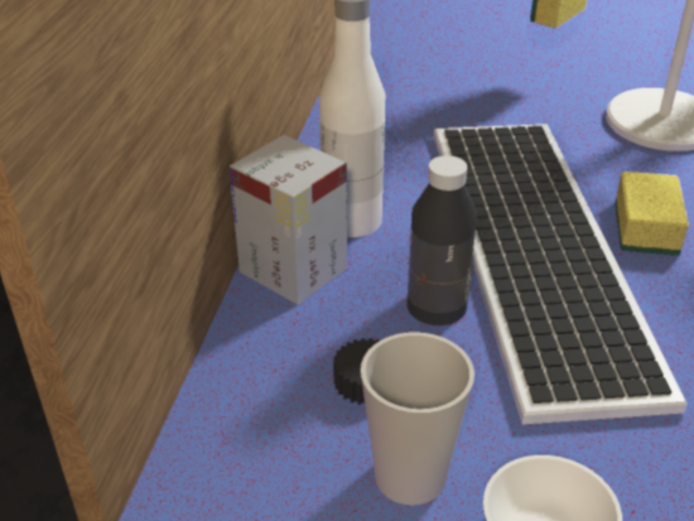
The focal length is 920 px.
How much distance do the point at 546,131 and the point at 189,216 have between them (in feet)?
1.58

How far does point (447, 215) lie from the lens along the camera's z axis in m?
0.73

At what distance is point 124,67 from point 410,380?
28.4cm

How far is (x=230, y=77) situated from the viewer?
30.43 inches

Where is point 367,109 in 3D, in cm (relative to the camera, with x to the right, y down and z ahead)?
(1.8, -13.4, 81.8)

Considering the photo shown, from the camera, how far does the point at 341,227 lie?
824 millimetres

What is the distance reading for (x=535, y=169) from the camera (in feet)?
3.16

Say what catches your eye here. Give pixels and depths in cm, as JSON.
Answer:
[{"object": "box", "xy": [290, 217], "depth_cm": 76.3}, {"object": "bowl", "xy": [552, 512], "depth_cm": 63.7}, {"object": "sponge", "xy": [650, 213], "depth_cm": 86.6}, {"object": "bottle", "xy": [442, 245], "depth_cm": 74.4}]

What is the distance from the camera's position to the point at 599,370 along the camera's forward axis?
73.0 centimetres

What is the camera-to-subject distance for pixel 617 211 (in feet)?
3.03

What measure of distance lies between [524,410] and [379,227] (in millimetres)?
278

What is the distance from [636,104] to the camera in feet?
3.55

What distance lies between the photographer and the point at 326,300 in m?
0.82

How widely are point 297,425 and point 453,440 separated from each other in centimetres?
14.5

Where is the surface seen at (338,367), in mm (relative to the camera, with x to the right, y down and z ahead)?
(-6, 85, 725)
